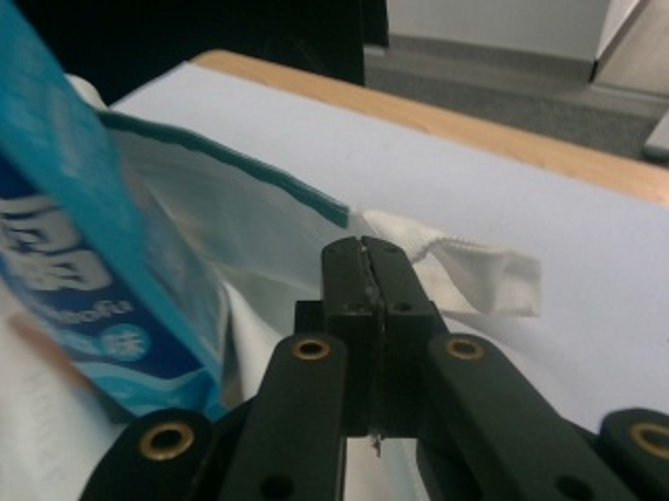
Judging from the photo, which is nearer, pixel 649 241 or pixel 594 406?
pixel 594 406

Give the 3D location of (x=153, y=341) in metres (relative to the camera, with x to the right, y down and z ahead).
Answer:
(-0.059, 0.030, 0.146)

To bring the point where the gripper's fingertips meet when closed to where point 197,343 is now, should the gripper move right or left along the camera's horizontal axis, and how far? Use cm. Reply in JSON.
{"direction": "left", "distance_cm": 5.1}

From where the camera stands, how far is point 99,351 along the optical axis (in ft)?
0.487

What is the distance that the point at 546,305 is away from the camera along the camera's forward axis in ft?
0.808

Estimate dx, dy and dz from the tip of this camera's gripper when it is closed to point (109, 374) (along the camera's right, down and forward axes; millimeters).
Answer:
(-86, 38, 47)

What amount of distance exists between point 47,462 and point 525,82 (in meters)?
1.701

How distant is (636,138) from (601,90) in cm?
25.6

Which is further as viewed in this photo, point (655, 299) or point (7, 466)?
point (655, 299)

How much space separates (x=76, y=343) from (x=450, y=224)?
0.735 feet

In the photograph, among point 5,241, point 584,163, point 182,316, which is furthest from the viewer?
point 584,163

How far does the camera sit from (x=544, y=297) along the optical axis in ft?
0.820

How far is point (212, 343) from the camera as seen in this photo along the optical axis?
6.28 inches

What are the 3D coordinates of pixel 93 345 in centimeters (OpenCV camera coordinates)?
(-7.9, 3.1, 14.6)

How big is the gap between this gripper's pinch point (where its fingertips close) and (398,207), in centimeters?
20.5

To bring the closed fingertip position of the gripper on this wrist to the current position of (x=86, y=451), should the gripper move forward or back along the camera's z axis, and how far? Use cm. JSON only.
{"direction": "forward", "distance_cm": 6.2}

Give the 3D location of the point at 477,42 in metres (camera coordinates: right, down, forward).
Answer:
(0.502, -0.732, 1.604)

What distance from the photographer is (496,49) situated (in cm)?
158.0

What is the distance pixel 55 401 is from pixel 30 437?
0.60 inches

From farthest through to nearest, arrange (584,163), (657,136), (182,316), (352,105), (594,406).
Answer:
(657,136), (352,105), (584,163), (594,406), (182,316)

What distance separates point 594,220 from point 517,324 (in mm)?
94

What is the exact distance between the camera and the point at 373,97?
44.4 cm

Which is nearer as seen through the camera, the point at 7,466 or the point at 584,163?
the point at 7,466

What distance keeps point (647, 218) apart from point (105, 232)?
295mm

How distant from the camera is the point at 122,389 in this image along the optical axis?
167 millimetres

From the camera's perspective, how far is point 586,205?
29.0 cm

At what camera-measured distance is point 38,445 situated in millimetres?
177
